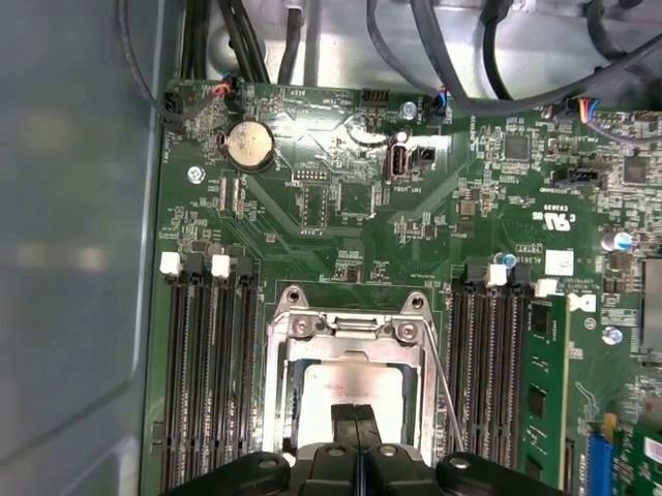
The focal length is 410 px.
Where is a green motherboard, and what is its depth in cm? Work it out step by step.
Pixel: (355, 204)
Endpoints: (153, 289), (644, 289)
Size in pixels = 644 - 153 = 491 px
True size: about 22.5 cm
Distance from the camera = focal length * true size / size in pixels = 410 * 22.5 / 491 = 18.8 cm
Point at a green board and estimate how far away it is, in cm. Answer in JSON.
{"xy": [323, 222], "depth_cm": 18.6}
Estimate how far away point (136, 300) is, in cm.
17.1
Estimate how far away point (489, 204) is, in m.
0.189
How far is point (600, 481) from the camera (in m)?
0.179
